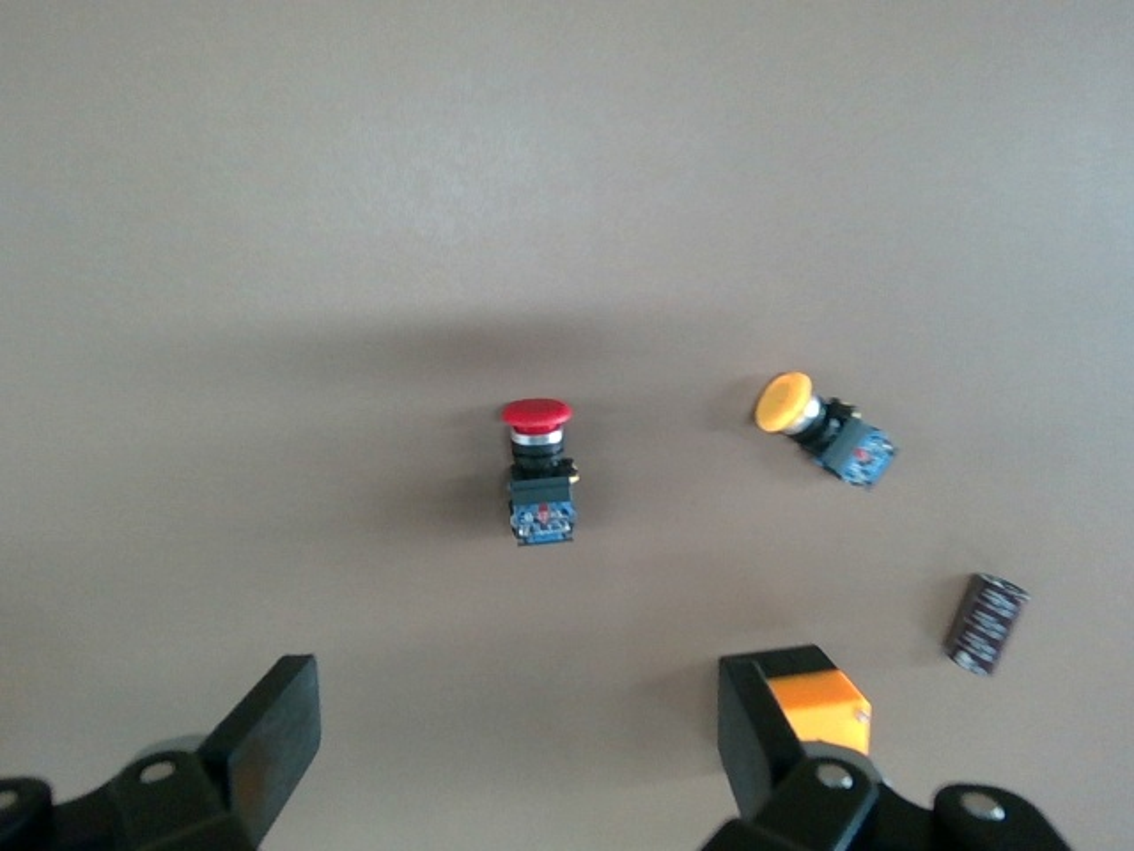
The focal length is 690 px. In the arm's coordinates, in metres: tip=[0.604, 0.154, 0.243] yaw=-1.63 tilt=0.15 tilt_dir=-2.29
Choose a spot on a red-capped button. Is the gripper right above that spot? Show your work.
Red-capped button: at (528, 415)
Where the gripper would land: (498, 446)
Error right in the picture ≈ 0.017 m
Error up in the picture ≈ 0.021 m
Picture right, in the arm's axes = (cos(yaw), sin(yaw)) = (cos(-1.63), sin(-1.63)) = (-0.059, -0.998)
Picture up, in the arm's axes = (-sin(yaw), cos(yaw)) = (0.998, -0.059)
Move = error right × picture right + error up × picture up = 0.017 × (-0.059, -0.998) + 0.021 × (0.998, -0.059) = (0.020, -0.018) m
New position = tip + move = (0.604, 0.154) + (0.020, -0.018) = (0.624, 0.136) m
Length of the move = √(0.020² + (-0.018)²) = 0.027 m
Lined up (within 0.02 m)? 0.027 ≥ 0.02, so no
